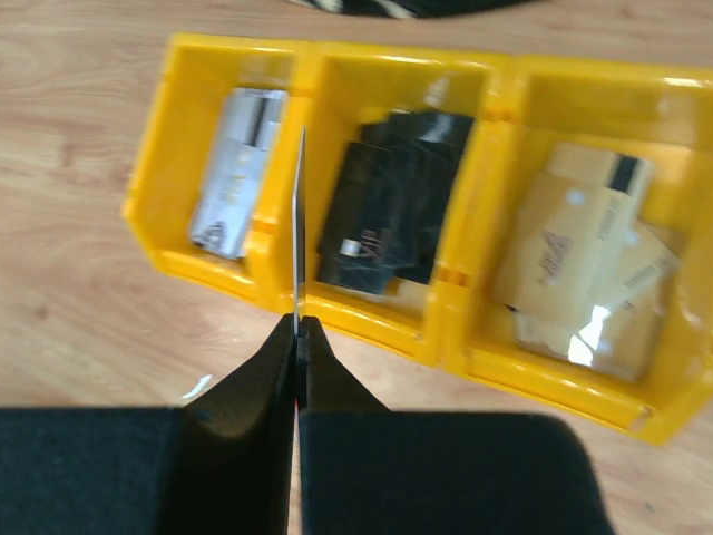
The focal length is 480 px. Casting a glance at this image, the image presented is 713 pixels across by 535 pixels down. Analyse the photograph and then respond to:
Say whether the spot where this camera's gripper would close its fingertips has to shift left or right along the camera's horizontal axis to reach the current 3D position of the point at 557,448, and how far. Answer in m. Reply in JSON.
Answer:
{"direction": "right", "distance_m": 0.031}

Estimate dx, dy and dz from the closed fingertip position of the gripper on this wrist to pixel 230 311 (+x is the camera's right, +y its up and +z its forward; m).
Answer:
(-0.089, -0.018, 0.248)

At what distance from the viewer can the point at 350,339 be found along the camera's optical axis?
0.36 metres

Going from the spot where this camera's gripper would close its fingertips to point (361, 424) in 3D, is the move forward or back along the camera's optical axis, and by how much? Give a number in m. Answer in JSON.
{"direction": "back", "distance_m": 0.115}

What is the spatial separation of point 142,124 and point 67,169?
0.11 metres

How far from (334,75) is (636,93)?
0.564 ft

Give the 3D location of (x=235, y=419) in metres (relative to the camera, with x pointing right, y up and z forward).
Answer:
(-0.018, -0.022, 0.069)

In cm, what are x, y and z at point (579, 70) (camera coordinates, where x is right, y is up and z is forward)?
(11.3, 10.0, 25.1)

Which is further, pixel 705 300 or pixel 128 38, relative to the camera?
pixel 128 38

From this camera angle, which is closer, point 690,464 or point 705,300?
point 705,300

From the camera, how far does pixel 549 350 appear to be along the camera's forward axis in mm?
302

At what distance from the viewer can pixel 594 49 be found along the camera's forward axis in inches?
12.71

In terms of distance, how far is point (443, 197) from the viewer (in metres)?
0.33

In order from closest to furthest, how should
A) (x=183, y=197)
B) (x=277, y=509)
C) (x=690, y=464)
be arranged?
(x=277, y=509) → (x=690, y=464) → (x=183, y=197)

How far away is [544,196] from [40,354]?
19.37 inches

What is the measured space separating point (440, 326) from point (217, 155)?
237mm

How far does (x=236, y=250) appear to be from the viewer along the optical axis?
1.237ft

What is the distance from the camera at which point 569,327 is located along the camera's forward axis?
0.982ft

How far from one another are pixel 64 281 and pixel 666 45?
1.775 feet

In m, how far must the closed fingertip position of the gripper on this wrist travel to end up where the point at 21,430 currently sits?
0.12

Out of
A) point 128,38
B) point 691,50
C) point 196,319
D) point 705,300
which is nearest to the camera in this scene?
point 705,300

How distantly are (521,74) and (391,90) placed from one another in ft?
0.30

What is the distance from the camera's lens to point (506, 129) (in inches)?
10.17

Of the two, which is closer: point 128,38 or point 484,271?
point 484,271

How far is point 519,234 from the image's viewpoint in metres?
0.31

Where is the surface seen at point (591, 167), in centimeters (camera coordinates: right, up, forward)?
(14.4, 6.1, 30.5)

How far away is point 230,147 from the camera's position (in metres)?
0.39
